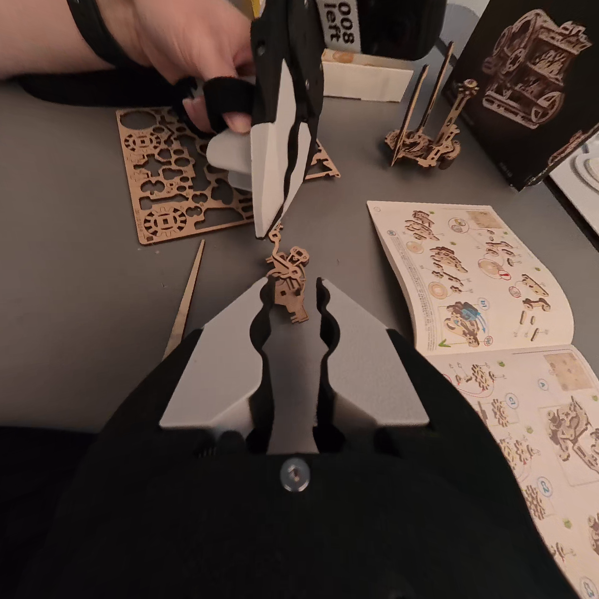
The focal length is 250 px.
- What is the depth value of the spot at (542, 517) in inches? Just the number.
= 5.7
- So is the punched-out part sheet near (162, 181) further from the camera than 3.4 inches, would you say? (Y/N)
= Y
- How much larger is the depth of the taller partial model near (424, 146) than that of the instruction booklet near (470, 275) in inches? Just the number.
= 2.6
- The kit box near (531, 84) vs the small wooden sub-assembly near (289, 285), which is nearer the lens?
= small wooden sub-assembly
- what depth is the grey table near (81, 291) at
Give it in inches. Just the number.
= 6.4
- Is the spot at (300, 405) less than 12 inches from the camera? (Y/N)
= Y
